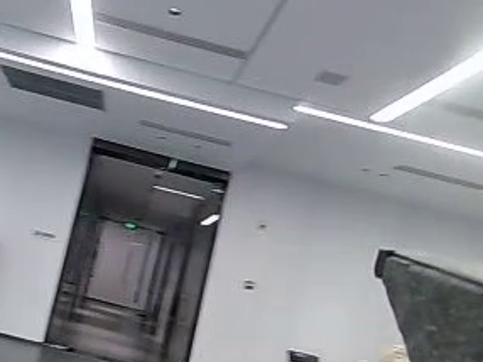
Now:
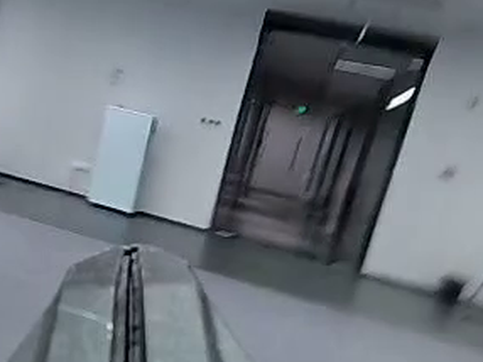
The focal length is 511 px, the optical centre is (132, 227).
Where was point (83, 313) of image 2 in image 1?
moved
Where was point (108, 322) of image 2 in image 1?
moved
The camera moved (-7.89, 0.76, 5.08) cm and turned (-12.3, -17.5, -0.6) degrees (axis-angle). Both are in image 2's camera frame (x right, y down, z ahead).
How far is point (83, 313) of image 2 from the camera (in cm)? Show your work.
In image 1: it moved, so can't triangulate
Depth by eye ≈ 7.5 cm
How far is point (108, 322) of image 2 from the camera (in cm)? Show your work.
In image 1: it moved, so can't triangulate
Depth by eye ≈ 7.4 cm
